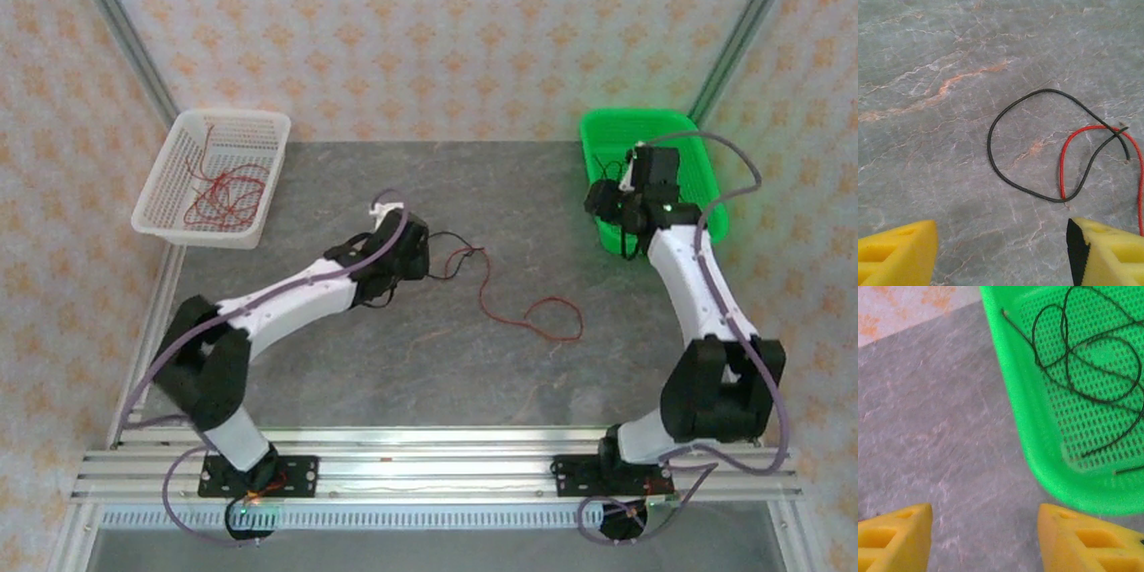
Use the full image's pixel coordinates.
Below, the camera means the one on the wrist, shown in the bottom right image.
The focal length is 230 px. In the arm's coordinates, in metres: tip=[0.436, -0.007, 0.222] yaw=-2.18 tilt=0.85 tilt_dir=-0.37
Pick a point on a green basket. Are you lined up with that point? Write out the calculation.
Green basket: pixel (1014, 403)
Going straight down, the gripper lands at: (1031, 515)
Gap right in the picture ~ 0.000 m
Gap up in the picture ~ 0.098 m
Picture right, in the arm's axes = (cos(yaw), sin(yaw)) = (cos(-2.18), sin(-2.18)) = (-0.572, -0.820)
Picture up, in the arm's axes = (-sin(yaw), cos(yaw)) = (0.820, -0.572)
Move = gap right * picture right + gap up * picture up = 0.000 * (-0.572, -0.820) + 0.098 * (0.820, -0.572) = (0.080, -0.056) m
New position = tip + move = (0.436, -0.007) + (0.080, -0.056) = (0.516, -0.063) m
Distance to move = sqrt(0.080**2 + (-0.056)**2) = 0.098 m
Lined up (within 0.02 m)? 0.098 >= 0.02, so no
